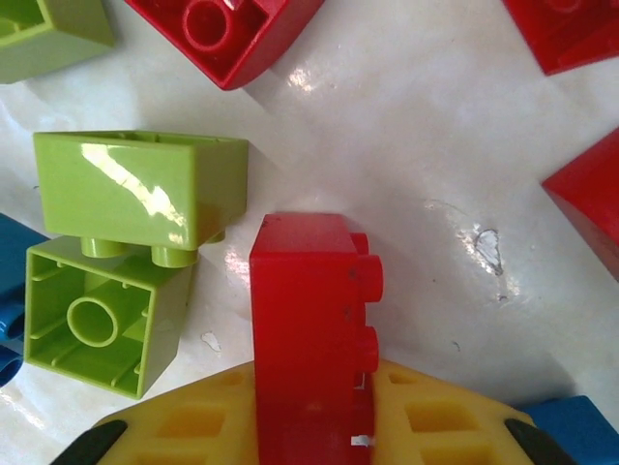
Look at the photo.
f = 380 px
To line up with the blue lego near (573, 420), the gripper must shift right.
